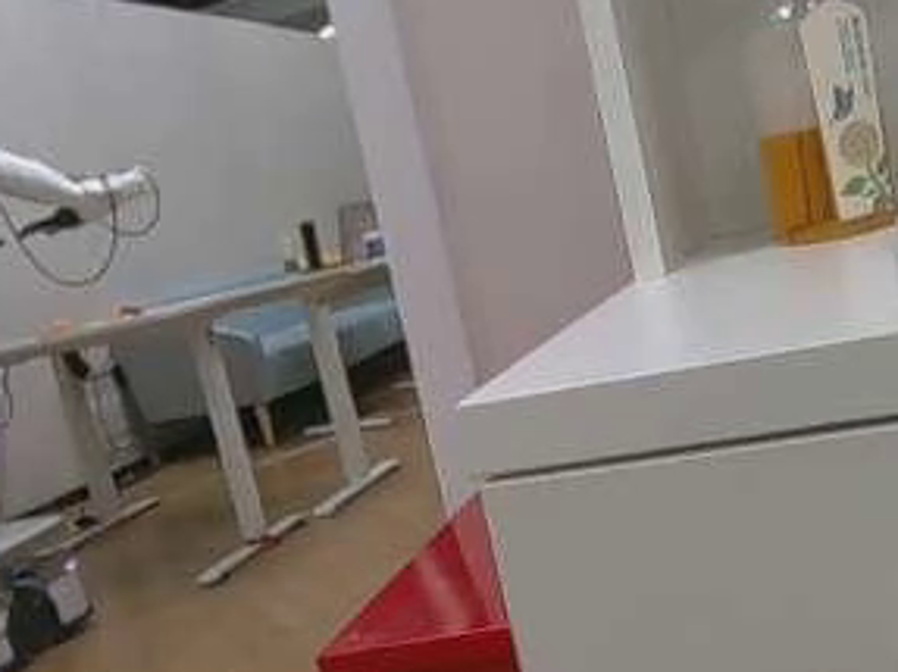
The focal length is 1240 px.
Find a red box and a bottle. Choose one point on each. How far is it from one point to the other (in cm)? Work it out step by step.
Red box: at (430, 651), depth ≈ 66.5 cm
Bottle: at (824, 167), depth ≈ 66.6 cm
Gap in the image plane ≈ 33.7 cm
Depth gap = 66.6 − 66.5 = 0.1 cm
Distance = √(gap in the image plane² + depth gap²) = √(33.7² + 0.1²) = 33.7 cm
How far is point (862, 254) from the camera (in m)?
0.583
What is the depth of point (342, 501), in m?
3.628
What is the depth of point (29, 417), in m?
4.398
